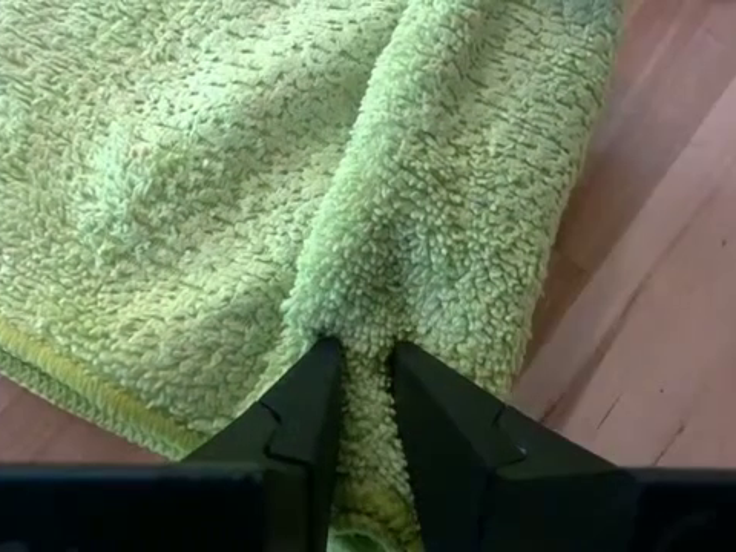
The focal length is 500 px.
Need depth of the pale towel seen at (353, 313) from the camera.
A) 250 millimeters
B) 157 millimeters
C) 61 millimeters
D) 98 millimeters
D) 98 millimeters
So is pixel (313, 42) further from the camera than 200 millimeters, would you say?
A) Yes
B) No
B) No
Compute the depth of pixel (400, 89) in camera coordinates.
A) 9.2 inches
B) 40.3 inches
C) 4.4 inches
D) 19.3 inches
C) 4.4 inches
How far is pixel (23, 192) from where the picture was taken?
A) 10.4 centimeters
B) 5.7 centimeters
A) 10.4 centimeters
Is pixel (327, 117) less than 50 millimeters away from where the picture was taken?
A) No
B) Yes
A) No
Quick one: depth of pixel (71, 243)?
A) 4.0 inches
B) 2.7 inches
A) 4.0 inches
